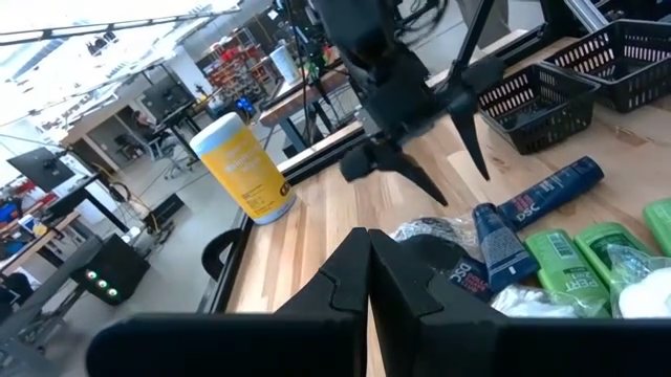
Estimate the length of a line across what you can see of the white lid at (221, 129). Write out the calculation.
Real span ~ 10.7 cm
Endpoints: (194, 149), (240, 116)
Span in the image = sqrt((240 - 194)**2 + (149 - 116)**2) = 57 px
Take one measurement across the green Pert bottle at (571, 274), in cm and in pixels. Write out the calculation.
Real span ~ 3.8 cm
Endpoints: (550, 290), (587, 263)
Span in the image = sqrt((587 - 550)**2 + (290 - 263)**2) = 46 px
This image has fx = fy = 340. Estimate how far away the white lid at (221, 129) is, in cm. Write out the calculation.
Distance = focal length * real span / span in the image = 340 * 10.7 / 57 = 63.8 cm
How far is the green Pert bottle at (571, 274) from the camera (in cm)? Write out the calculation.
Distance = focal length * real span / span in the image = 340 * 3.8 / 46 = 28.1 cm
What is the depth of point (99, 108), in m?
4.901
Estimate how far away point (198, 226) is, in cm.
382.6
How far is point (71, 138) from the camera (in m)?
4.630
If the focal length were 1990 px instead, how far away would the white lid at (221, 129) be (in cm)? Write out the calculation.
Distance = focal length * real span / span in the image = 1990 * 10.7 / 57 = 373.6 cm
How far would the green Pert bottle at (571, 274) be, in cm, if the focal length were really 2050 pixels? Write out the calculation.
Distance = focal length * real span / span in the image = 2050 * 3.8 / 46 = 169.3 cm
